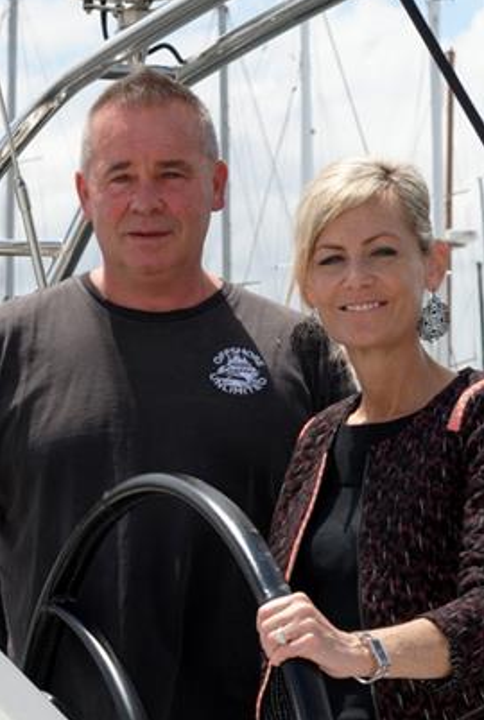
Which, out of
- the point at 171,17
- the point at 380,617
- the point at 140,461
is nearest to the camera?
the point at 380,617

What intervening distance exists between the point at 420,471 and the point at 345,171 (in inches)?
15.4

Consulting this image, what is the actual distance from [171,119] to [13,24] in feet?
49.6

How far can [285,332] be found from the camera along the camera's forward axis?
308cm

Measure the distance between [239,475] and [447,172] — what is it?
28.2 m

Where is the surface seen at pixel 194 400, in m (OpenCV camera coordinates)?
(-0.07, 0.06, 2.97)

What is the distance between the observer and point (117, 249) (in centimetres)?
302

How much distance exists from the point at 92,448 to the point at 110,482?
0.18ft

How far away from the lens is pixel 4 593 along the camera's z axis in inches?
124

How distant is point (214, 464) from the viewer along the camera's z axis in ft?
9.62

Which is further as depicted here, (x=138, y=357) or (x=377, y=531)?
(x=138, y=357)

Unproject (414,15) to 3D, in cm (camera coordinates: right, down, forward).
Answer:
(23, -45, 275)

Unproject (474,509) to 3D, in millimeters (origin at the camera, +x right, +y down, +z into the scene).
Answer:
(255, 164, 2314)

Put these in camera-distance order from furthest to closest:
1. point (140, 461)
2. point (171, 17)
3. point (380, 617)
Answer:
point (171, 17) → point (140, 461) → point (380, 617)

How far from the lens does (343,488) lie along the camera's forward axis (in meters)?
2.48

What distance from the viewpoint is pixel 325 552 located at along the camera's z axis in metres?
2.45

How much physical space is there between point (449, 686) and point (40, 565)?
2.89 feet

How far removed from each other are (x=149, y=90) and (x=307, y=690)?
3.84 ft

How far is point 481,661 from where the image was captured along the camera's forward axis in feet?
7.40

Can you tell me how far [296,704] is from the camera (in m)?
2.13

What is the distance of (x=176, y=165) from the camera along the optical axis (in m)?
3.02

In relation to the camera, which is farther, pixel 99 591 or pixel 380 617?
pixel 99 591

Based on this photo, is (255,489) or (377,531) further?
(255,489)
